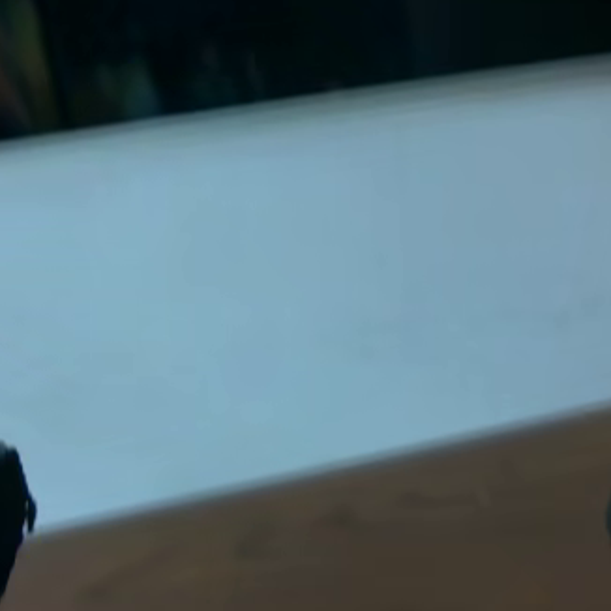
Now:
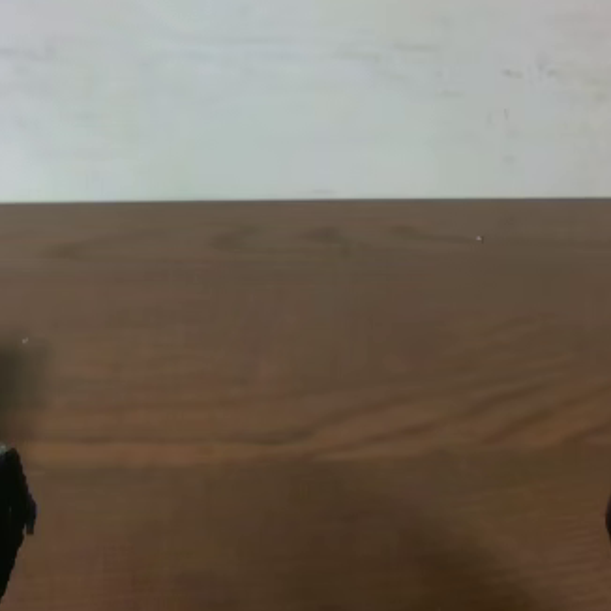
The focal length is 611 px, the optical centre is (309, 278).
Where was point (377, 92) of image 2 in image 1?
[362, 369]
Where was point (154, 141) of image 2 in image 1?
[165, 451]
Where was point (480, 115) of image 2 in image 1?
[459, 368]
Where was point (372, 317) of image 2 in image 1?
out of view
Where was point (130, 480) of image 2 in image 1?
out of view
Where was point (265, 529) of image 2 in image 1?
out of view
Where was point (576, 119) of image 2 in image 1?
[546, 352]
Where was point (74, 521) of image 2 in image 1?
out of view
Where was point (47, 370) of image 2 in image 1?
out of view
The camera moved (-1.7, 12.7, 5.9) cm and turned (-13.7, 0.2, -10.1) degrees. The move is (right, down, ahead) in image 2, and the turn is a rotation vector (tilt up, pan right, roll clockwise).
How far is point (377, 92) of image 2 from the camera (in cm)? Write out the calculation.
Match in image 1: (362, 369)
Lens distortion: small
With the camera's turn undone = (362, 369) rotated by (13.7, -0.2, 10.1) degrees = (356, 230)
Parallax in y = 230 - 92 = 138 px
Pixels from centre = 230 - 278 = -48 px
Depth = (focal length · move down - pixels from centre · move ahead) / parallax = (611 · 12.7 - (-48) · 5.9) / 138 = (7759.7 - (-283.2)) / 138 = 8042.9 / 138 = 58.3 cm
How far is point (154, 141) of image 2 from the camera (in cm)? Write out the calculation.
Match in image 1: (165, 451)
Lens distortion: small
With the camera's turn undone = (165, 451) rotated by (13.7, -0.2, 10.1) degrees = (153, 274)
Parallax in y = 274 - 141 = 133 px
Pixels from centre = 274 - 278 = -4 px
Depth = (focal length · move down - pixels from centre · move ahead) / parallax = (611 · 12.7 - (-4) · 5.9) / 133 = (7759.7 - (-23.6)) / 133 = 7783.3 / 133 = 58.5 cm
